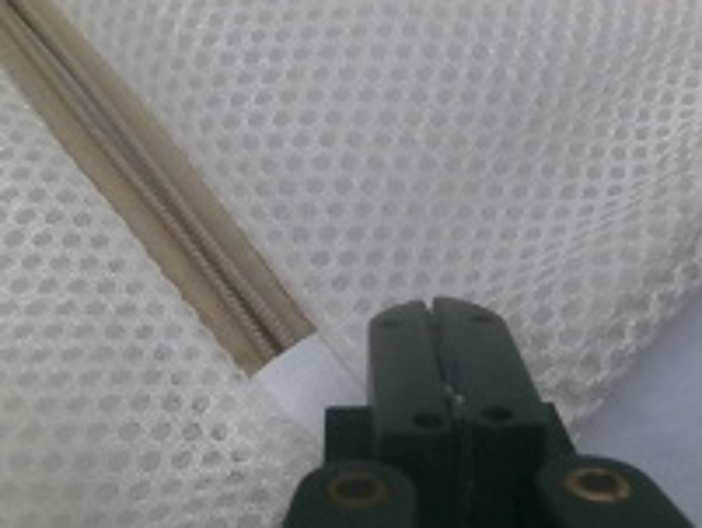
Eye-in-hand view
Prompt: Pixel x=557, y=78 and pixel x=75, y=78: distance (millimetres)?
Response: I'd say 86 millimetres.

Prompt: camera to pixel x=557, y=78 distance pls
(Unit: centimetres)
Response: I'd estimate 12.7 centimetres.

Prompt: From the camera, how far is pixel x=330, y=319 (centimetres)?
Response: It's 10.3 centimetres away.

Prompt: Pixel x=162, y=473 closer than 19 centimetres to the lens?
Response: yes

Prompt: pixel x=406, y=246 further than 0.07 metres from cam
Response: yes

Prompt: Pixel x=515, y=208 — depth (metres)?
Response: Roughly 0.113 metres.

